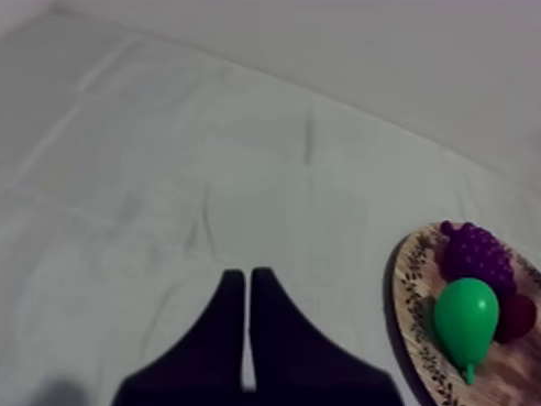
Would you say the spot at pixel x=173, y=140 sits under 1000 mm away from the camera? yes
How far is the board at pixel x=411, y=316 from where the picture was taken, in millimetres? About 365 mm.
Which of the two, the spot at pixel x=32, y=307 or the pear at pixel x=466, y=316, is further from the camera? The pear at pixel x=466, y=316 is the farther one.
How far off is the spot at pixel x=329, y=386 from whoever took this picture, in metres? Around 0.065 m.
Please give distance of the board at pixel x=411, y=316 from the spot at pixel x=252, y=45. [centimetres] Around 46.8 cm, point to point.
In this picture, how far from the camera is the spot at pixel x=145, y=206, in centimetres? Maybe 38.5 cm.
